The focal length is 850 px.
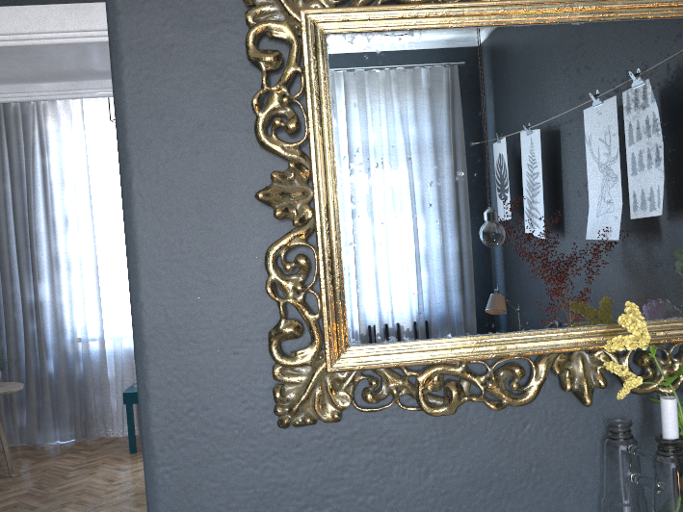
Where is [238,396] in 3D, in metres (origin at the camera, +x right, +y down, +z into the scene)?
(-0.17, 0.24, 1.45)

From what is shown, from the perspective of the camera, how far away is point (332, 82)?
1417 mm

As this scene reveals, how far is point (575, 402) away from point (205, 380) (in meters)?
0.64

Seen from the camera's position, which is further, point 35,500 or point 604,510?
point 35,500

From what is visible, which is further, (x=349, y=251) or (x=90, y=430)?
(x=90, y=430)

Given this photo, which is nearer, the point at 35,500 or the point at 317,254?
the point at 317,254

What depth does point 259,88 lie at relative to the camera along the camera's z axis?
1433 mm

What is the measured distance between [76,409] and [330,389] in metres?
6.13

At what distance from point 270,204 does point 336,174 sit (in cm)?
12

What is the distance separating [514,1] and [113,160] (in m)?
5.99

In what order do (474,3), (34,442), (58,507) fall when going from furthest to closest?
(34,442) → (58,507) → (474,3)

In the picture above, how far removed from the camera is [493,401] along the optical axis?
143 cm

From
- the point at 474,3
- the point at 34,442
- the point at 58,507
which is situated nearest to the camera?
the point at 474,3

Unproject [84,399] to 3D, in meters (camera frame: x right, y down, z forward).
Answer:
(-2.08, 1.17, 7.07)

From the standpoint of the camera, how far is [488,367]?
1.43 meters

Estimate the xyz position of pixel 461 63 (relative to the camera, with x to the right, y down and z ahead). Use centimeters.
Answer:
(20, -32, 143)

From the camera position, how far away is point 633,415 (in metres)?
1.48

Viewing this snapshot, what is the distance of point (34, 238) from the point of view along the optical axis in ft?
23.0

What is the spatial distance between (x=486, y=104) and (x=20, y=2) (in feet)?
5.47

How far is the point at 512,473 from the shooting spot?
147 cm

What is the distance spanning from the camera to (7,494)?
5714 millimetres

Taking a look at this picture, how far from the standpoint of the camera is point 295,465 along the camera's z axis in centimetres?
145

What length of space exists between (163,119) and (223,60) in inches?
5.5
